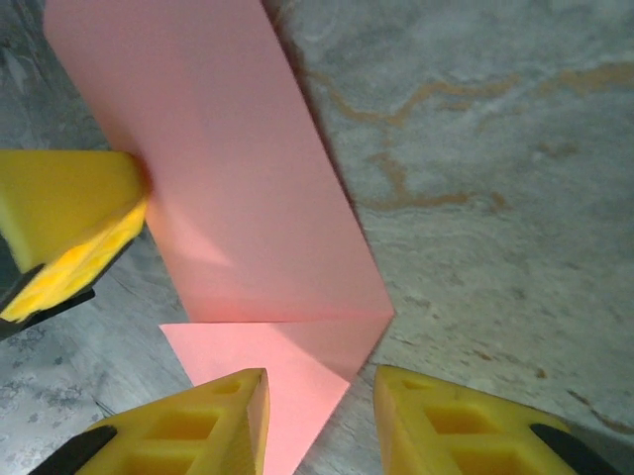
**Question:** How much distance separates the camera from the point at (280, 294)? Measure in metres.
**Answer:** It's about 0.106 metres away.

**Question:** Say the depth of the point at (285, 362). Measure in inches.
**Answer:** The point at (285, 362) sits about 4.8 inches away.

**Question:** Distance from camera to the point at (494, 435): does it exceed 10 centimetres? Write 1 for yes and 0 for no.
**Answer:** 0

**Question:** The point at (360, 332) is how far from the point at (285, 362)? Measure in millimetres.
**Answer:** Around 40 millimetres.

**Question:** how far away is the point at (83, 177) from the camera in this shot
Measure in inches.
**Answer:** Close to 4.4 inches.

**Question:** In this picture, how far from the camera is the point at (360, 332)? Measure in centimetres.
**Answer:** Maybe 9.1 centimetres.

